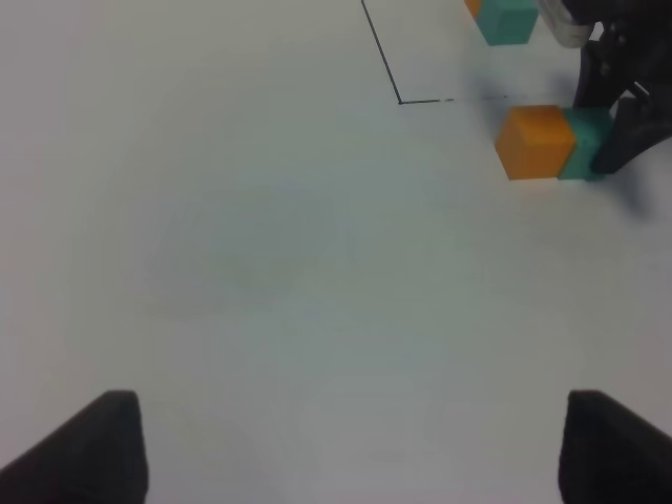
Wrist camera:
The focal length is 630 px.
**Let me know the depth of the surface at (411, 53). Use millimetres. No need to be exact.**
576 millimetres

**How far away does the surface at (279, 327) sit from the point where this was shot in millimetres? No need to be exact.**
394 millimetres

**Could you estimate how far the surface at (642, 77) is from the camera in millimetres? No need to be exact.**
408 millimetres

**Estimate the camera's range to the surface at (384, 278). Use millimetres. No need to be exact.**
424 millimetres

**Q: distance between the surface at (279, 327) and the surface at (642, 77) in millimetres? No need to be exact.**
278 millimetres

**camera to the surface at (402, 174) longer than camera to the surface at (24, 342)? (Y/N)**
Y

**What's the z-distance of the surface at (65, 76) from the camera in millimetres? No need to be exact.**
513 millimetres

